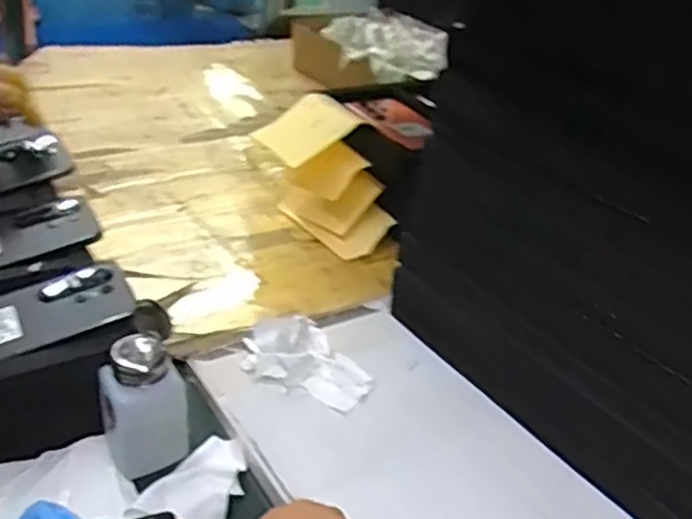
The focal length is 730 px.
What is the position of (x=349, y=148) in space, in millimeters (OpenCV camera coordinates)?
(4, -127, 835)

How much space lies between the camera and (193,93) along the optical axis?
123.6cm

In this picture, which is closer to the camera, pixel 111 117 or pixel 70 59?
pixel 111 117

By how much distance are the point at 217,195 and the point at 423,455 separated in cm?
48.2

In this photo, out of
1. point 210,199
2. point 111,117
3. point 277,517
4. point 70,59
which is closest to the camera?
point 277,517

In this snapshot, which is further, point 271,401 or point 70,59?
point 70,59

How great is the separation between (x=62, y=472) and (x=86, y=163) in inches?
19.77

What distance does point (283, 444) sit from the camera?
570 millimetres

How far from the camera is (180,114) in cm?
116.8

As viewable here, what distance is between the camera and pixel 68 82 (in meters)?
1.11

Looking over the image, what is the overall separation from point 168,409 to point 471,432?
0.820 feet

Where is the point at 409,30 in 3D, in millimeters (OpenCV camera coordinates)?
(119, -433, 1371)

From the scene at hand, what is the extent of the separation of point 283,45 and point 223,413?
107.1 centimetres

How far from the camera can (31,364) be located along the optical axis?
1.712 feet

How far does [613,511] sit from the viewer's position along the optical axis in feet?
1.81

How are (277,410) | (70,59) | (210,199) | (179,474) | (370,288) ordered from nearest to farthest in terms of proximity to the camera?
1. (179,474)
2. (277,410)
3. (370,288)
4. (210,199)
5. (70,59)

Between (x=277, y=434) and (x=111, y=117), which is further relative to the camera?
(x=111, y=117)

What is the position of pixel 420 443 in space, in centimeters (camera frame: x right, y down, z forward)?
(6.0, 15.0, 59.0)

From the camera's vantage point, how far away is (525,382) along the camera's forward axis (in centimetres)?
59.9

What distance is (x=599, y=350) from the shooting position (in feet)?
1.77

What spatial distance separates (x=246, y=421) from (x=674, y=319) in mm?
335

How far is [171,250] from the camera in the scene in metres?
0.81

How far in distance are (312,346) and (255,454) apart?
130 mm
